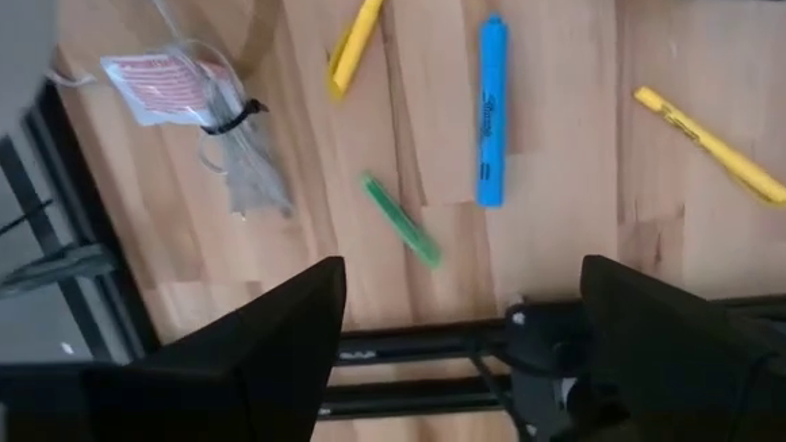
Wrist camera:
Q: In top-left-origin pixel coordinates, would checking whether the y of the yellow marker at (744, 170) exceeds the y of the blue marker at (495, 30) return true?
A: Yes
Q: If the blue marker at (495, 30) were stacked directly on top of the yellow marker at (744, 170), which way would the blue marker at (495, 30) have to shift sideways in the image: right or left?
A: Right
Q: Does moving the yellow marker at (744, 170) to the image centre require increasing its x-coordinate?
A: No
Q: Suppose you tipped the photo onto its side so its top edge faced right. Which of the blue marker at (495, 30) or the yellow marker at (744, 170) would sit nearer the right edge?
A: The blue marker
